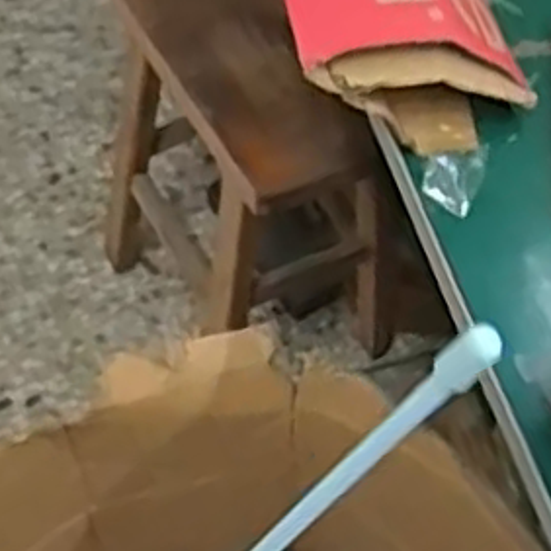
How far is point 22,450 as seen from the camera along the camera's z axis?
2.552ft

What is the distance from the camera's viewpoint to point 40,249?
1587 millimetres

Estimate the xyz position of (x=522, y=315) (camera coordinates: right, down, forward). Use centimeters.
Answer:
(13.4, 2.2, 61.0)

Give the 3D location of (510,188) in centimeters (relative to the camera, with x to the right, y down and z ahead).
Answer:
(13.6, -5.0, 65.2)

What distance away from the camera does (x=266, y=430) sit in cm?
82.3

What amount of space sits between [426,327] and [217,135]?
430mm

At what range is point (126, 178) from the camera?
1378 millimetres

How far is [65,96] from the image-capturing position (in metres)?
1.789

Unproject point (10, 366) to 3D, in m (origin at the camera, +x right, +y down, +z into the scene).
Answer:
(-0.340, 0.117, 1.485)

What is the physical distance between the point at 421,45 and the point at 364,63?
33 mm

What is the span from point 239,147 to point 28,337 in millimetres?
521

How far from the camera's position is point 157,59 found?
118.5cm

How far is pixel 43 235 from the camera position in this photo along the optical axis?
1.605m

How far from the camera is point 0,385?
4.797 ft

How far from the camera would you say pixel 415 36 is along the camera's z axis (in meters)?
0.626
